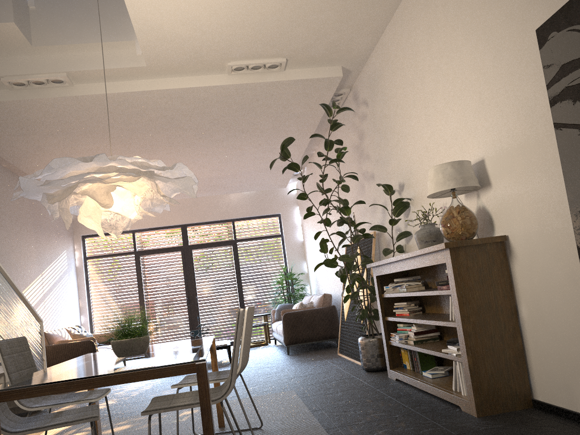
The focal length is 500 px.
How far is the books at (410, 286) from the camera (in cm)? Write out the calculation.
Edge pixels: (400, 287), (423, 286)
Physical size ~ 21.5 cm
Apparent size = sqrt((423 - 400)**2 + (287 - 286)**2) = 23 px
Depth = focal length * physical size / apparent size = 500 * 21.5 / 23 = 467.4 cm
